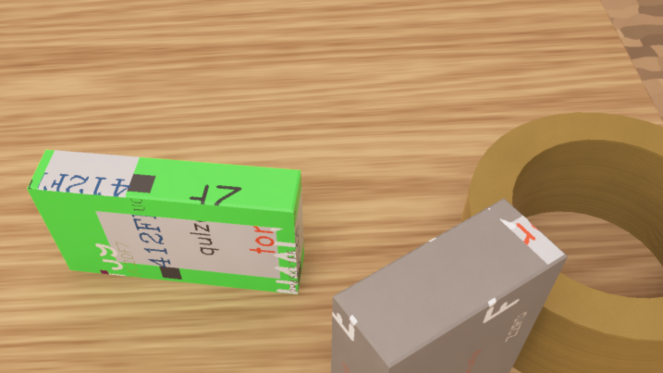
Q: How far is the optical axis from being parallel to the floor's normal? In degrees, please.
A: 40°.
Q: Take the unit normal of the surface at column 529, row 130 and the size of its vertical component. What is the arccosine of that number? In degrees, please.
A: 0°.
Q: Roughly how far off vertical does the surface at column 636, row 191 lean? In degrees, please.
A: 0°.
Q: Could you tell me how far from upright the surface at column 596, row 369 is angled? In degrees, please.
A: 0°.
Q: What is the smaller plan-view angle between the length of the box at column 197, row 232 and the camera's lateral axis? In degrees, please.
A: 6°.
